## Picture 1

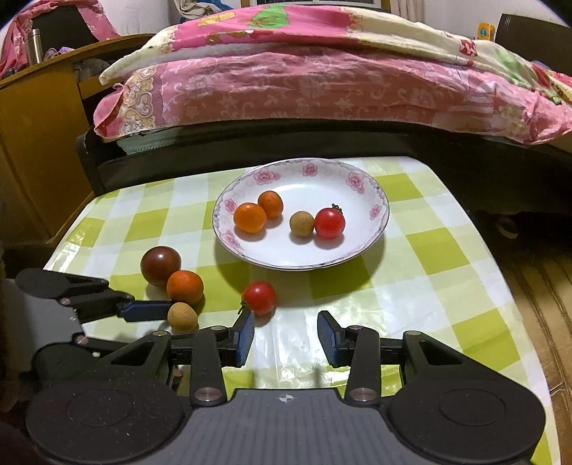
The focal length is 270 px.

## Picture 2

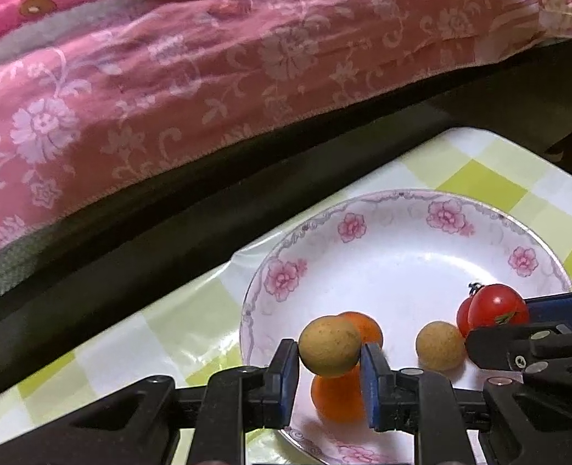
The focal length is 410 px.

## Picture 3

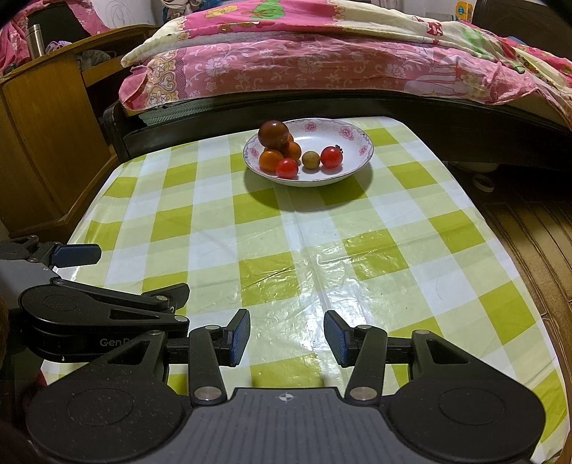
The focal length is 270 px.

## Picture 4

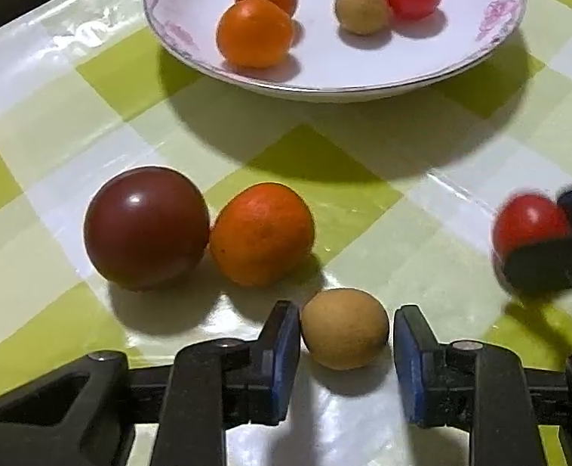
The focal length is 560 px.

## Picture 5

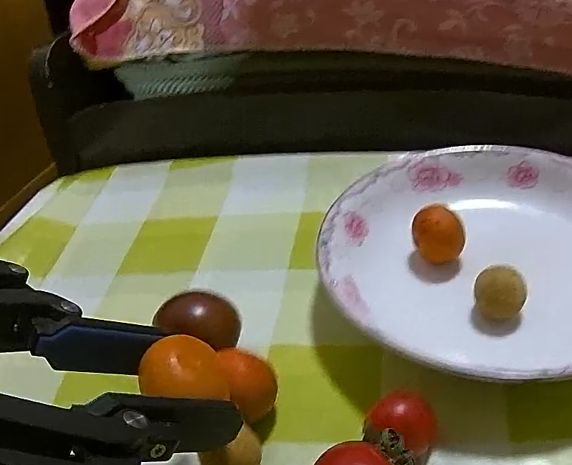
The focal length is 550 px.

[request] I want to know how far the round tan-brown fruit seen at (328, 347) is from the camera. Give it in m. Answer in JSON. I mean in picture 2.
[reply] {"result_m": 0.137}
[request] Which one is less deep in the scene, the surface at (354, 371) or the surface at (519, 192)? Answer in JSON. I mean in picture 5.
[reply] {"result": "surface at (354, 371)"}
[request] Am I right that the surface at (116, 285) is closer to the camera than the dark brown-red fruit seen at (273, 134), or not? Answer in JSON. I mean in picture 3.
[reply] {"result": true}
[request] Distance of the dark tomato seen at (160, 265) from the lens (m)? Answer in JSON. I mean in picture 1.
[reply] {"result_m": 0.221}
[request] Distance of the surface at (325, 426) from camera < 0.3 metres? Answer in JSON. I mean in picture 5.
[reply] {"result": true}
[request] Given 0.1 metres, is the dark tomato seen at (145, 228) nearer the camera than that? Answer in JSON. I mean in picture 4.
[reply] {"result": false}
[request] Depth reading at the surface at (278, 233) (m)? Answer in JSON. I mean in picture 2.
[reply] {"result_m": 0.280}
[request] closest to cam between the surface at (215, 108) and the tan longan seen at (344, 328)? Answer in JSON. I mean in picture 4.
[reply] {"result": "tan longan seen at (344, 328)"}
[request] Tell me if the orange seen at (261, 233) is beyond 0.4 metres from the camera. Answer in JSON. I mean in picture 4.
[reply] {"result": false}
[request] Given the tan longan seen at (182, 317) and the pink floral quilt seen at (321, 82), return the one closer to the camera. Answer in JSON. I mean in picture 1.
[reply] {"result": "tan longan"}
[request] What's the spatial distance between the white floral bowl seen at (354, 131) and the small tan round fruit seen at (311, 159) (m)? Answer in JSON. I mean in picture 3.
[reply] {"result_m": 0.096}
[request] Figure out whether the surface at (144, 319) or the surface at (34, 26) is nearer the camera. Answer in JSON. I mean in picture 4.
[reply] {"result": "surface at (144, 319)"}
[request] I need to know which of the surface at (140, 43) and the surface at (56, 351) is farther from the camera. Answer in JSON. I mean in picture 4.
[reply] {"result": "surface at (140, 43)"}
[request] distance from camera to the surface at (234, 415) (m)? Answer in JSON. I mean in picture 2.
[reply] {"result_m": 0.079}
